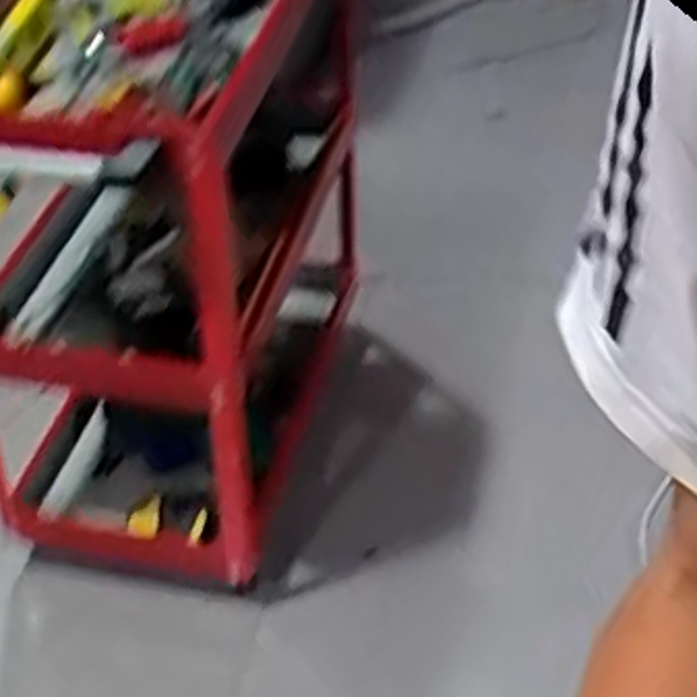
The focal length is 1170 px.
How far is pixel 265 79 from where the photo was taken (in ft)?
3.957

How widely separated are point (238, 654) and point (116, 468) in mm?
329

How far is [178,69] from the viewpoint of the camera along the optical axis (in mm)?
1175

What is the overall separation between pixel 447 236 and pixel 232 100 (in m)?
0.908

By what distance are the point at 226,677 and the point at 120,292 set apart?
1.598 ft

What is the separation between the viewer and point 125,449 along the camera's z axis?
1.608 metres

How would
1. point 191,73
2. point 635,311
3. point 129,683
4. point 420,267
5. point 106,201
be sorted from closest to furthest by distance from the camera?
point 635,311 < point 191,73 < point 129,683 < point 106,201 < point 420,267

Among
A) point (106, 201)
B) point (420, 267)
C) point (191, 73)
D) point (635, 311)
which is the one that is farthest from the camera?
point (420, 267)

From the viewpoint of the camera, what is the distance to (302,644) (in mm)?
1464

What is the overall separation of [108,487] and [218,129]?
25.38 inches

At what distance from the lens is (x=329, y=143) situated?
160.5cm

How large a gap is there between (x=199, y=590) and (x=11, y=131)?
2.125ft

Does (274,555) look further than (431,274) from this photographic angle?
No

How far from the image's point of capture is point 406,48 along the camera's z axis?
2.190 metres

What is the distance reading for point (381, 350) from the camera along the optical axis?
1.820 m

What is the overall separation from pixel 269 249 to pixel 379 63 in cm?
86.1

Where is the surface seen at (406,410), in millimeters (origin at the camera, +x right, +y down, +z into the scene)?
(87, 94, 1762)

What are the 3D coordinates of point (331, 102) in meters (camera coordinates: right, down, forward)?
(-0.024, -0.341, 1.644)

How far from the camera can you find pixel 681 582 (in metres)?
0.418

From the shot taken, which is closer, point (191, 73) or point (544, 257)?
point (191, 73)

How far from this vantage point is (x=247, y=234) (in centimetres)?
135.8

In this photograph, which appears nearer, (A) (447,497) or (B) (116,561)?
(B) (116,561)

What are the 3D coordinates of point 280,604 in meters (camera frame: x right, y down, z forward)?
(-0.088, 0.333, 1.498)
